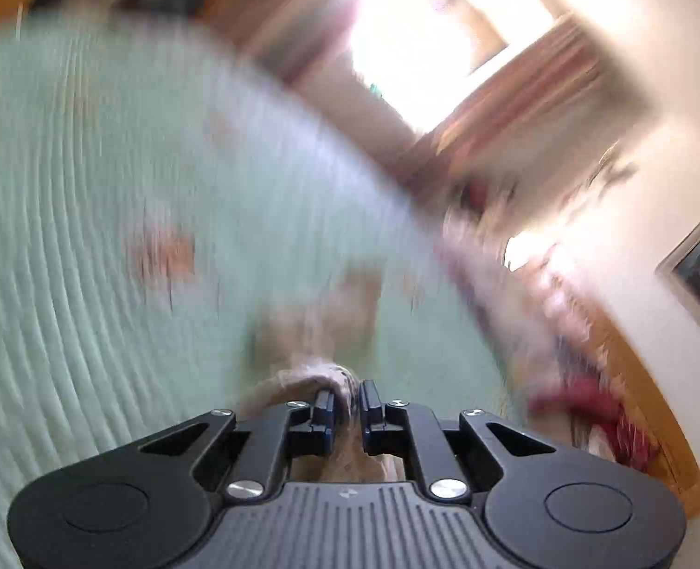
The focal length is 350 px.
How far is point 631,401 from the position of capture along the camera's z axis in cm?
105.4

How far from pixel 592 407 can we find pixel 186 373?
3.548 ft

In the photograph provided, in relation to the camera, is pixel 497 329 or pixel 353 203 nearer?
pixel 353 203

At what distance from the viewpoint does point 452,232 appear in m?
1.779

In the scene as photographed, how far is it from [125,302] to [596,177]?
2630 millimetres

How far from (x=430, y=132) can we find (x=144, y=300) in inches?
95.37

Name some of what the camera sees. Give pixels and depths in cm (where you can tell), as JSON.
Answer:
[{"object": "bedspread", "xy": [88, 263], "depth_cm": 25.0}, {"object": "cream garment", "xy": [316, 378]}]

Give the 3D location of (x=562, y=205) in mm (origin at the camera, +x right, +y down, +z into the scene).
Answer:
(1472, -573, 2055)

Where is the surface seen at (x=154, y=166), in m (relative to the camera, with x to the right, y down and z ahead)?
(-0.272, -0.170, 0.413)

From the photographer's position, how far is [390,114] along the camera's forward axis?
228.1 centimetres

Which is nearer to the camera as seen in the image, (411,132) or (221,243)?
(221,243)

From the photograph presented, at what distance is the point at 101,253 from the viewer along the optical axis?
0.881 ft

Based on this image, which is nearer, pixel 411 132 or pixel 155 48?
pixel 155 48

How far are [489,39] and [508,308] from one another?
89.26 inches

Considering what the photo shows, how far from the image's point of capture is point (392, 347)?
1.949ft

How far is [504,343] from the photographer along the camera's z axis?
113.1cm

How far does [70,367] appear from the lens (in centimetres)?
18.6

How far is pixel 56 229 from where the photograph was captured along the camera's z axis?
237mm
